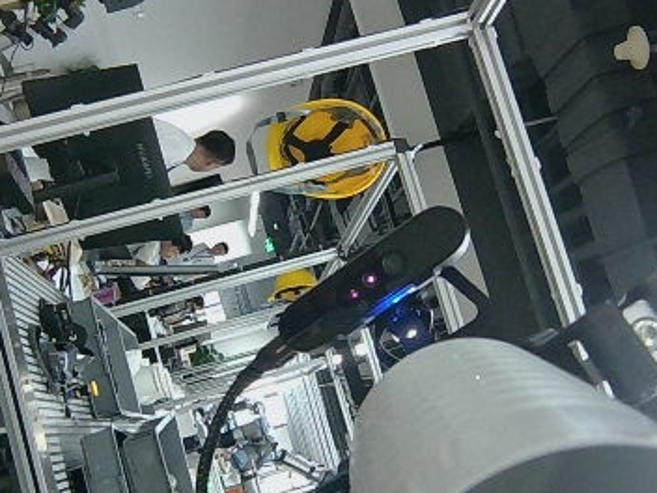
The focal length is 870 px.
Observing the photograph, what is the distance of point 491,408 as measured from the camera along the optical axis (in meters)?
0.160

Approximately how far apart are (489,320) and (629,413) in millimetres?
202

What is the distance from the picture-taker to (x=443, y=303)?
0.369m

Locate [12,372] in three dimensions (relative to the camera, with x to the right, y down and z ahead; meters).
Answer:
(-0.637, 0.253, 1.707)

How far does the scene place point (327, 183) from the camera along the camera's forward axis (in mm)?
1994

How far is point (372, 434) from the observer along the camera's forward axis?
19.0cm

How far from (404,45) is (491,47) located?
13.0 cm

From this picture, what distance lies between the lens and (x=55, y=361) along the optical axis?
192.5 centimetres

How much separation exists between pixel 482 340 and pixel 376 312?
4.87 inches

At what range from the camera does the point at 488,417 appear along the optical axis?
15.7cm

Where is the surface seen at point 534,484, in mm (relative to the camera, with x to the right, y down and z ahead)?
(53, 62, 222)

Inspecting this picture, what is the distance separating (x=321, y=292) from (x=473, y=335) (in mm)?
64

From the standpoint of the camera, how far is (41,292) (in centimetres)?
213.8

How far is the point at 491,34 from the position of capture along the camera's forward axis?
133.3 cm

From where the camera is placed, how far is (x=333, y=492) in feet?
0.772

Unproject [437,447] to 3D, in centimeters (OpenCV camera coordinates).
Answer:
(2.0, 3.6, 15.4)
